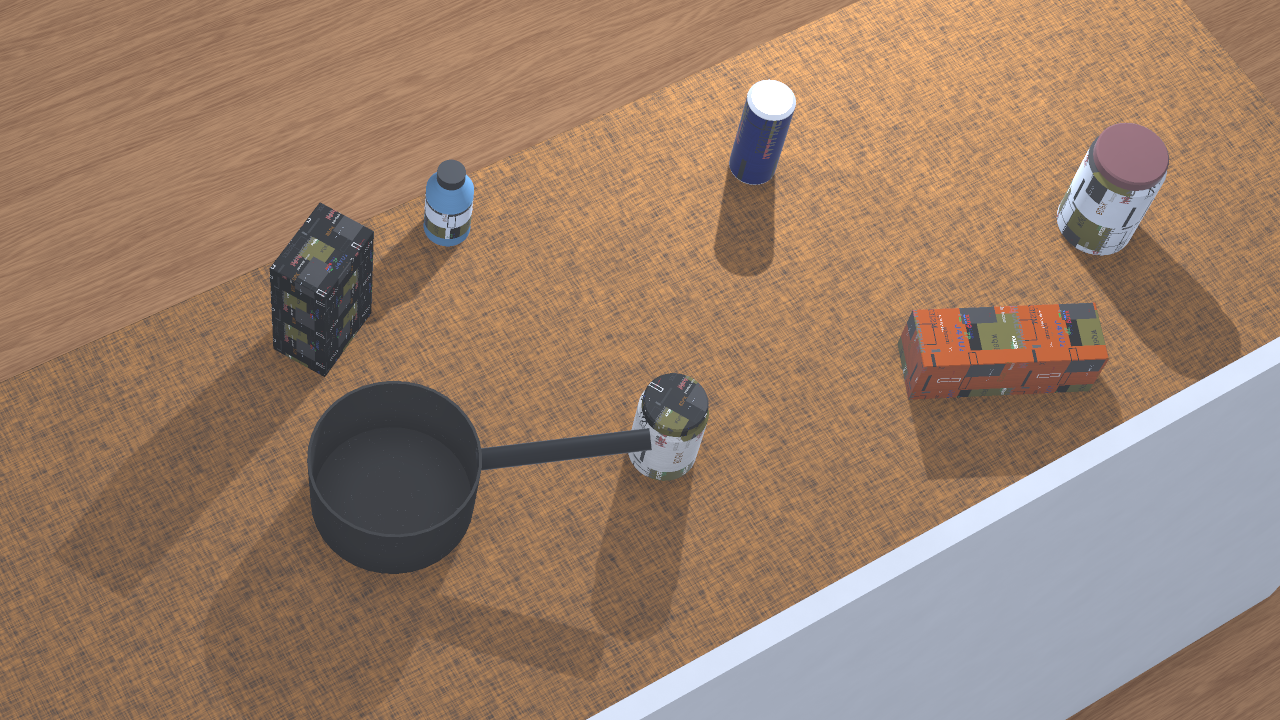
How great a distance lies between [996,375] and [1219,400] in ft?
1.565

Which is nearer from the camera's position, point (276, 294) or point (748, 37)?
point (276, 294)

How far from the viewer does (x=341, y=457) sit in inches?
89.67

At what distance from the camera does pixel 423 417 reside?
2.274 metres

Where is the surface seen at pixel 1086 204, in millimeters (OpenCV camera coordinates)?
(488, -170, 2447)

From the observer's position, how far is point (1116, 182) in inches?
94.25

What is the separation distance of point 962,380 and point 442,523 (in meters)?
0.588

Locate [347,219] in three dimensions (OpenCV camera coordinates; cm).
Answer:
(-29.1, -14.0, 222.6)

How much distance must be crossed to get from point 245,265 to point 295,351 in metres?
0.903

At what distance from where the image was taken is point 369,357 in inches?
92.18

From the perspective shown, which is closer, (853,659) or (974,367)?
(853,659)

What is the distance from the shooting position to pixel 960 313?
2367 millimetres

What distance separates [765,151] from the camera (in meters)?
2.442

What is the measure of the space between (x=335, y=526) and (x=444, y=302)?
0.321 m

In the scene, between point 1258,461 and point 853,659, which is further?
point 1258,461

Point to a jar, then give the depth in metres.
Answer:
(671, 425), 2.217 metres

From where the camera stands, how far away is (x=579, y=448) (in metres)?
2.195

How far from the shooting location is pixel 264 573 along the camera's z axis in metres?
2.212

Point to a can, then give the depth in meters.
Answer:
(762, 131), 2.409 meters
